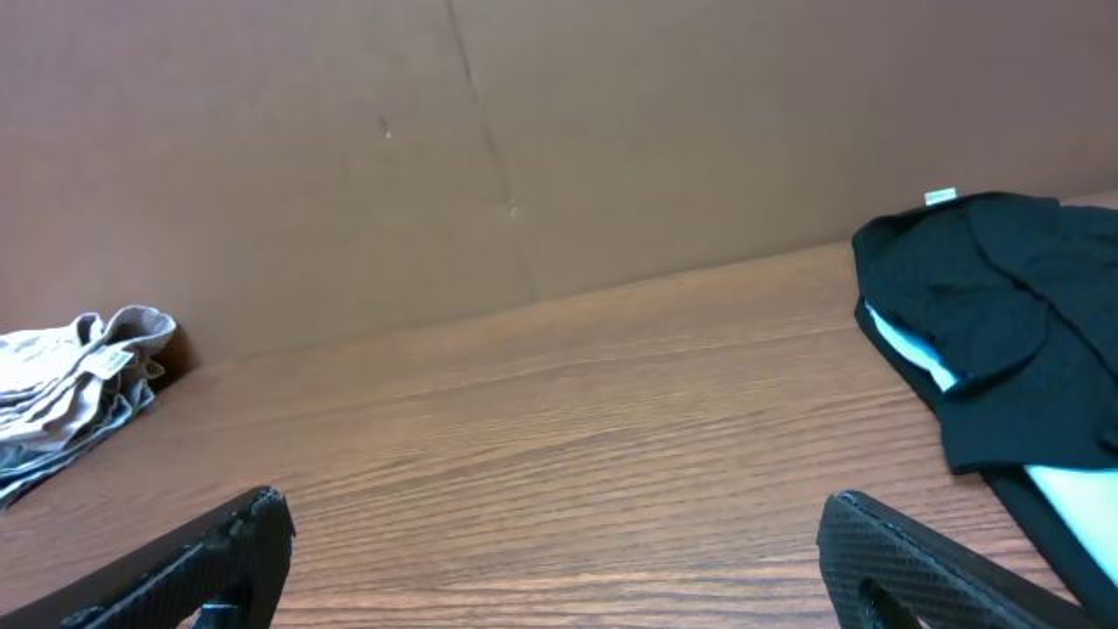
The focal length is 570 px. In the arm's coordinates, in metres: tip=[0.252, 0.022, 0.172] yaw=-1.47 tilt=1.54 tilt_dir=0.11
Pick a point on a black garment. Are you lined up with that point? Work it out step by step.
Black garment: at (987, 268)
Going straight down, the gripper lands: below the image
Gap right in the image: about 0.273 m
Gap up in the image: about 0.298 m
Image right, in the arm's axes = (cos(yaw), sin(yaw)) = (cos(-1.47), sin(-1.47)) = (0.101, -0.995)
Image up, in the arm's axes = (-sin(yaw), cos(yaw)) = (0.995, 0.101)
Move = gap right * image right + gap up * image up = 0.273 * (0.101, -0.995) + 0.298 * (0.995, 0.101) = (0.324, -0.242) m
Target = tip + move = (0.252, 0.022) + (0.324, -0.242) = (0.576, -0.220) m
Length of the move = sqrt(0.324^2 + (-0.242)^2) = 0.404 m
Lined up (within 0.02 m)? 0.404 >= 0.02, so no
